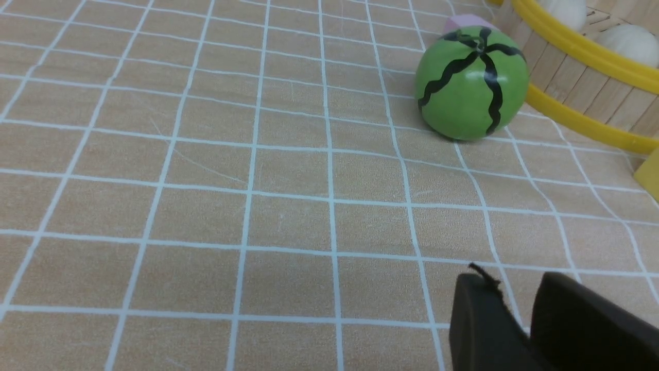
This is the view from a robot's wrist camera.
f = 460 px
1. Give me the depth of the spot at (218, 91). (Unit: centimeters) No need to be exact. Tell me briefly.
In this image, the depth of the spot at (218, 91) is roughly 32 centimeters.
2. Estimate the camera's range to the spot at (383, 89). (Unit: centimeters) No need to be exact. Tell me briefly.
The range from the camera to the spot at (383, 89) is 37 centimeters.
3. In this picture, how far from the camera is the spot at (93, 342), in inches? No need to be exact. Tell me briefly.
The distance between the lens and the spot at (93, 342) is 8 inches.
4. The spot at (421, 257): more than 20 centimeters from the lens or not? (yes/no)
yes
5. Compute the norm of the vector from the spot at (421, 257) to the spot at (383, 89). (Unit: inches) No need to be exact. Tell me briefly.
The real-world distance between the spot at (421, 257) and the spot at (383, 89) is approximately 6 inches.
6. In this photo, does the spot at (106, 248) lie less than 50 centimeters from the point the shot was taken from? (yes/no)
yes
